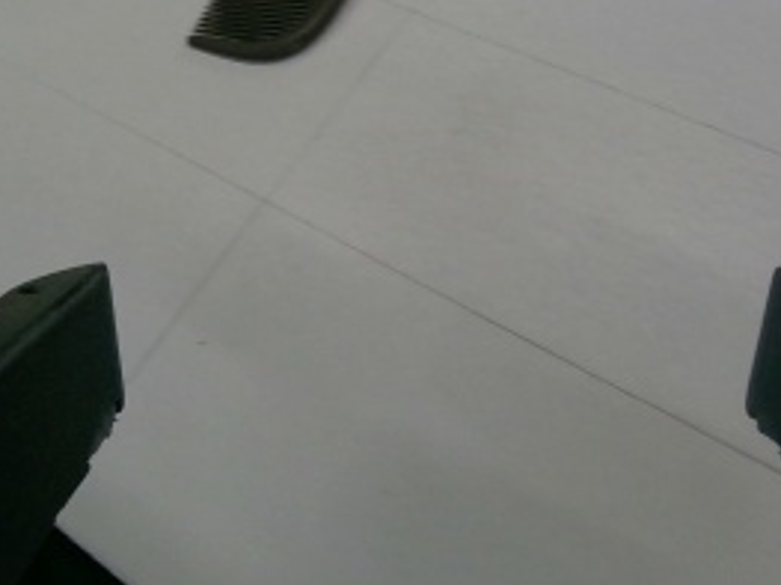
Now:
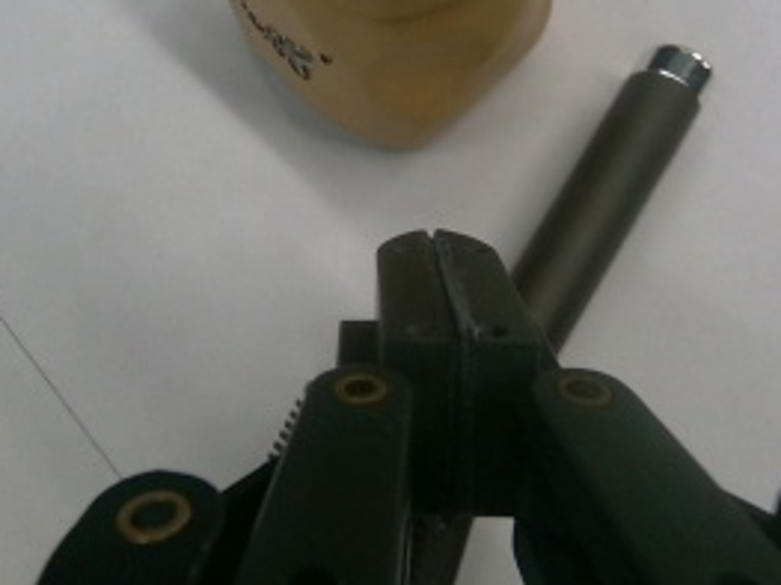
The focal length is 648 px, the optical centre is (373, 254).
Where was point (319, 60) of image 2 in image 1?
out of view
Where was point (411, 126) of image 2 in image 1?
out of view
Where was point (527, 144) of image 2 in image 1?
out of view
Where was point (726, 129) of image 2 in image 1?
out of view
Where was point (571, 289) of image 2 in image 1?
out of view
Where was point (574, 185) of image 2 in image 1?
out of view
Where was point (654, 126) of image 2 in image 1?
out of view
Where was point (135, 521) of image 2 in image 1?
on the gripper
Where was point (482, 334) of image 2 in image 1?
on the gripper
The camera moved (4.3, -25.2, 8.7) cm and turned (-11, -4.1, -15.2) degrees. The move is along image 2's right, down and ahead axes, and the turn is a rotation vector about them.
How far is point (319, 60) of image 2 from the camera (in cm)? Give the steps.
Match in image 1: out of view, so can't triangulate
Estimated depth ≈ 13.7 cm
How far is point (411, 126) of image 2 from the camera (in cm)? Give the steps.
Match in image 1: out of view, so can't triangulate
Estimated depth ≈ 15.4 cm
